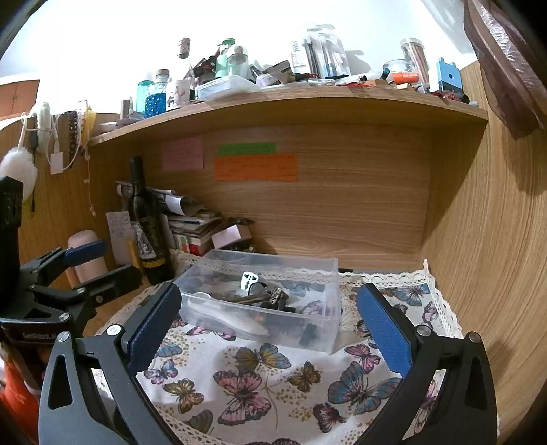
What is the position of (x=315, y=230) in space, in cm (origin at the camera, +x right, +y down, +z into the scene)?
(11.0, 0.8, 48.9)

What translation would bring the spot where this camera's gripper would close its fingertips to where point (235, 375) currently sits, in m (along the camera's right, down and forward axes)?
(-0.045, 0.160, 0.098)

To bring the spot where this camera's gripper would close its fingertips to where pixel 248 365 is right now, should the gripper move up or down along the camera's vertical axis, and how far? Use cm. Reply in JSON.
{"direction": "down", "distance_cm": 15.3}

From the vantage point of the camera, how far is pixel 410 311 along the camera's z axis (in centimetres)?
30.2

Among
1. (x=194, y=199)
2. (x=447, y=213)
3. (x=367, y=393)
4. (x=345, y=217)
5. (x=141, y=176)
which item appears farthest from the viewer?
(x=194, y=199)

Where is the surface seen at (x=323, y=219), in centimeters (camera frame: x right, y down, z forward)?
(12.7, -1.7, 47.5)

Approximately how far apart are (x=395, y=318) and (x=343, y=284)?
0.364 m

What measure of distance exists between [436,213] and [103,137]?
0.725 m

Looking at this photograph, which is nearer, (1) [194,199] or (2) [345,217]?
(2) [345,217]

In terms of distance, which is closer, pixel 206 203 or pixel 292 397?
pixel 292 397

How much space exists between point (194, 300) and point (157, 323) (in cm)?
22.6

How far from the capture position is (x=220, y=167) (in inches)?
19.80

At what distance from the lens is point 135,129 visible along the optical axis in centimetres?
28.8

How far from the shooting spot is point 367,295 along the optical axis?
0.316 feet

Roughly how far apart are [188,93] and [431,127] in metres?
0.468

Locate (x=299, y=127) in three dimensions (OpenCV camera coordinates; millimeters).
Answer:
(69, -216, 421)

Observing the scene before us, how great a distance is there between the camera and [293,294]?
0.399 m

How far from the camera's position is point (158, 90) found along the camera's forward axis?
0.294 m

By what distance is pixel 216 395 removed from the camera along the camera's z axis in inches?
7.64

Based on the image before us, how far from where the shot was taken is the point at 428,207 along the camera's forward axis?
383 mm

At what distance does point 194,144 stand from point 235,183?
156 mm

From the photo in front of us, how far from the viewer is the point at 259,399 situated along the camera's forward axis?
19.0 cm

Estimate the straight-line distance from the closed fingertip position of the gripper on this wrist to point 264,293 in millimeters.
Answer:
256

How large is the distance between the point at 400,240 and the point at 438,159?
0.212 m

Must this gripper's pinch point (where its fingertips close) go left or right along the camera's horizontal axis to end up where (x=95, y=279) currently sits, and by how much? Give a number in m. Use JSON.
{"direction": "left", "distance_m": 0.113}

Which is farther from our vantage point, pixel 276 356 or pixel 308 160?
pixel 308 160

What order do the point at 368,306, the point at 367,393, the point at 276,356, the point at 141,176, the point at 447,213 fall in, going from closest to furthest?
the point at 368,306 < the point at 367,393 < the point at 276,356 < the point at 447,213 < the point at 141,176
